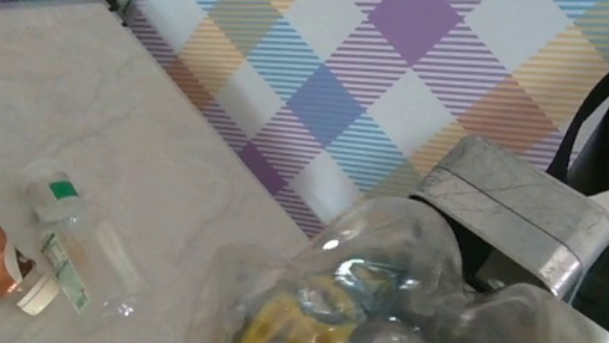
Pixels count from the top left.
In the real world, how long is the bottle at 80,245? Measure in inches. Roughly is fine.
Probably 7 inches.
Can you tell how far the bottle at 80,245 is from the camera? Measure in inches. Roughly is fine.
That's 20 inches.
